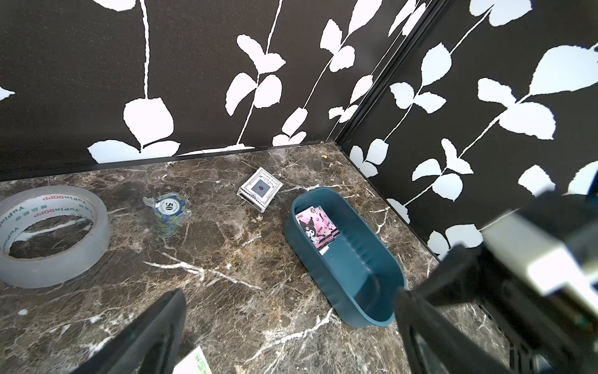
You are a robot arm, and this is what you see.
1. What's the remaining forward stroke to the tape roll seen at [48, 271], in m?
Around 0.093 m.
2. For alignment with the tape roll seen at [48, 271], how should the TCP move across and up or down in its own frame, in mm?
Left: 256 mm, down: 90 mm.
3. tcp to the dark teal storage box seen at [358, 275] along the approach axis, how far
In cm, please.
Around 24.7 cm.
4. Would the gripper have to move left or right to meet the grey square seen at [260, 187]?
Left.
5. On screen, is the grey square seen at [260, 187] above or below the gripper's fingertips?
Above.
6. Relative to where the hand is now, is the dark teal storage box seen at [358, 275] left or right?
Right.
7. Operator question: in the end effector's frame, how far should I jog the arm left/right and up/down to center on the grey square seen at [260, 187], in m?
Left: 0.071 m, down: 0.125 m.
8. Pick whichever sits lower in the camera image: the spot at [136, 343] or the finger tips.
The spot at [136, 343].
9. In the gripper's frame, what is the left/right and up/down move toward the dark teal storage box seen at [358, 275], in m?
Right: 0.136 m, down: 0.277 m.
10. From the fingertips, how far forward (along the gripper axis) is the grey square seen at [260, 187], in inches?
Around 13.1 in.
